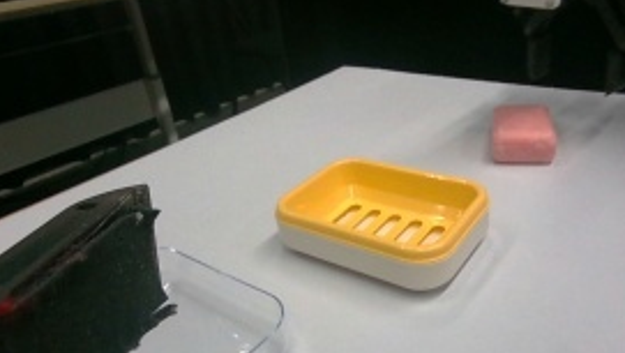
Prompt: By what amount is point 107,109 deeper than point 204,312, in millimeters?
Response: Taking point 204,312 as the reference, point 107,109 is farther away by 1563 millimetres.

Prompt: Note to self: check how much farther point 98,51 is from the camera than point 167,266. Answer in millimeters.
Response: How much farther point 98,51 is than point 167,266 from the camera: 1762 millimetres.

Prompt: In this picture, how far from the camera is point 619,197, in millimeters?
Response: The depth at point 619,197 is 357 millimetres.

Prompt: depth from camera for point 314,243
Answer in millimeters.
Response: In this image, the depth of point 314,243 is roughly 327 millimetres.

Prompt: Range to point 227,100, in millimeters?
Response: The distance from the camera to point 227,100 comes out to 2581 millimetres.

Prompt: In the actual world, point 107,109 is how far from point 204,312, in millimeters?
Response: The segment joining point 107,109 and point 204,312 has a length of 1731 millimetres.

Prompt: How far apart are point 314,243 and point 619,197 in real space, point to point, in millimeters?
Response: Going straight from point 314,243 to point 619,197 covers 233 millimetres.

